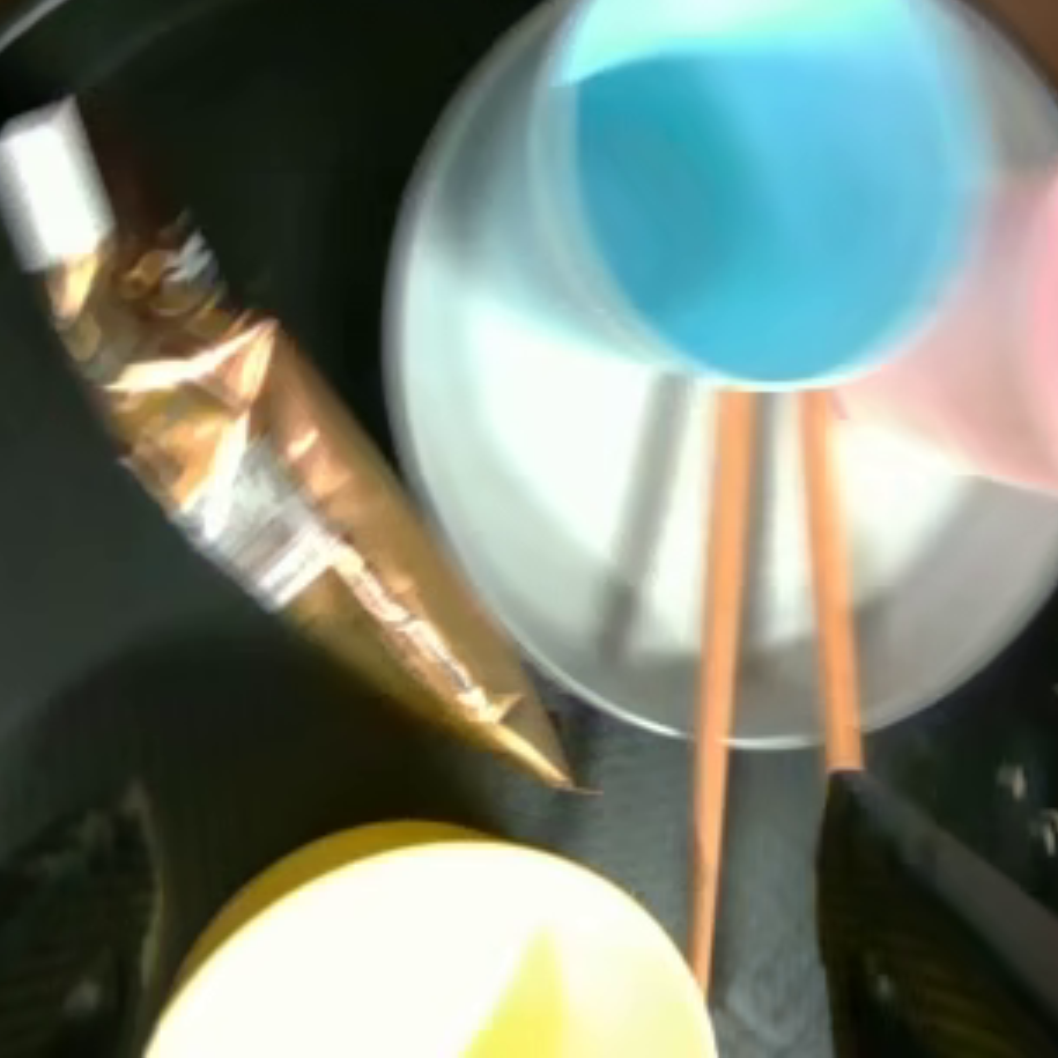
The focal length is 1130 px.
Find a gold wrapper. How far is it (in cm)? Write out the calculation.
Position in the image: (251, 452)
Endpoints: (217, 561), (370, 441)
Apparent span = sqrt((370 - 217)^2 + (561 - 441)^2) = 194 px
True span ≈ 4.1 cm
Depth = focal length * true span / apparent span = 1130 * 4.1 / 194 = 23.9 cm
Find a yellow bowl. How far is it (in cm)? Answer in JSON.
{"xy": [428, 941], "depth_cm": 25.7}
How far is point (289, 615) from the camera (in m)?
0.236
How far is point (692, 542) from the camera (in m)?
0.273
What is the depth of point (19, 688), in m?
0.232
